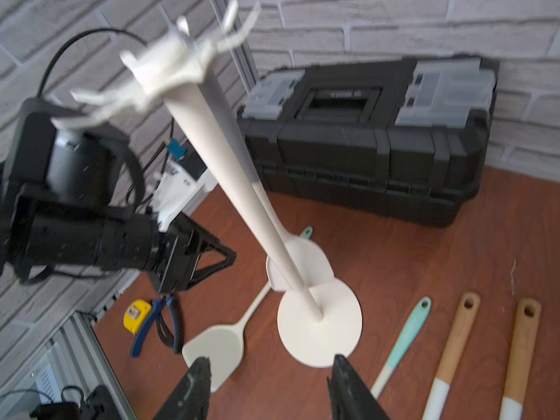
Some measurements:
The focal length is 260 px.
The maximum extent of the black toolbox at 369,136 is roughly 38.3 centimetres.
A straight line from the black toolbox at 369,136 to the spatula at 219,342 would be 39.2 centimetres long.
